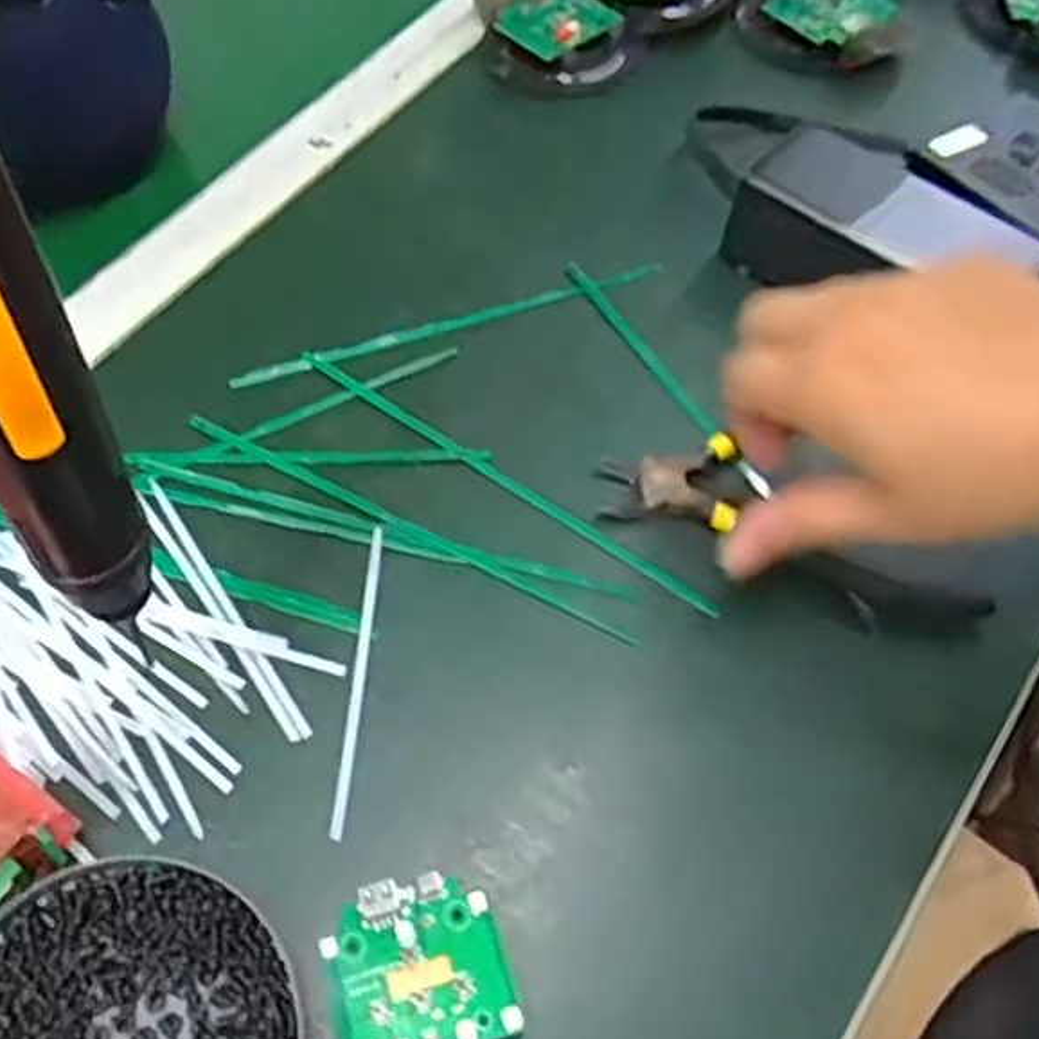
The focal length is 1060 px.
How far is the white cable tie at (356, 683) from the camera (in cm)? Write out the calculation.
Opposite edges: (380, 524), (336, 842)
Real span ≈ 12.2 cm
Apparent span = √((380 − 336)² + (842 − 524)²) = 321 px
Distance = focal length × real span / apparent span = 1060 × 12.2 / 321 = 40.3 cm
